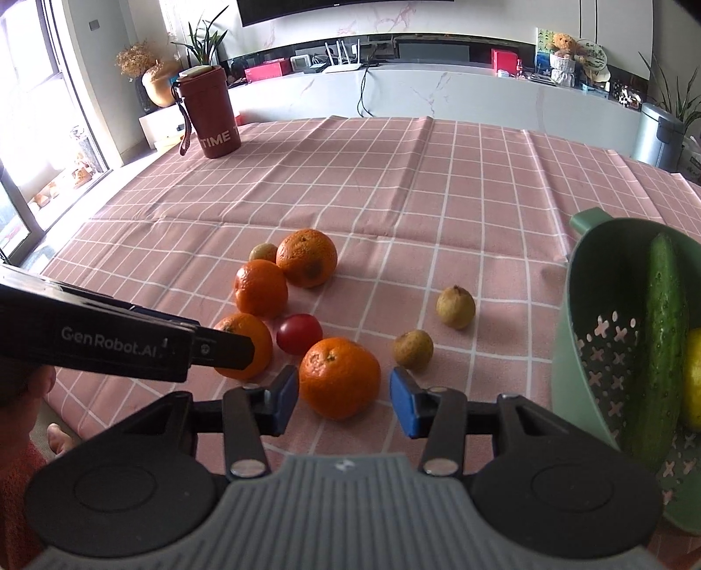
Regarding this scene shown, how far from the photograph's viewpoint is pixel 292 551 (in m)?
0.036

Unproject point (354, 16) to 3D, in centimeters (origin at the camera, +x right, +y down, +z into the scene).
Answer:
(4.8, -153.0, 132.0)

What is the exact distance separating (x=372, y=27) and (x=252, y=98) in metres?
0.811

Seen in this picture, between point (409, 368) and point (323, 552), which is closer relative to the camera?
point (323, 552)

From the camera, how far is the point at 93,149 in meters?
1.936

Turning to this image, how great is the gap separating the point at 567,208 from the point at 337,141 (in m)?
0.332

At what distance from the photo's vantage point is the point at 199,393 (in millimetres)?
203

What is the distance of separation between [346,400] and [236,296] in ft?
0.355

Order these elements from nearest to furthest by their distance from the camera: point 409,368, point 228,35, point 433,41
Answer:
point 409,368
point 433,41
point 228,35

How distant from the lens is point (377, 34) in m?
1.384

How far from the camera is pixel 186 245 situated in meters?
0.322

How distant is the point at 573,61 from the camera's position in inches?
39.92

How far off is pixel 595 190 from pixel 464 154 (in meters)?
0.182

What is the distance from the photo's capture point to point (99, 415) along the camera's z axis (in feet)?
0.643

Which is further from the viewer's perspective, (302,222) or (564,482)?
(302,222)

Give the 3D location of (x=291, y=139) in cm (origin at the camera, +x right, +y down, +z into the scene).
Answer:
(-8.9, -25.6, 49.1)

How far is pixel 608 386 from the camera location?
0.159 meters
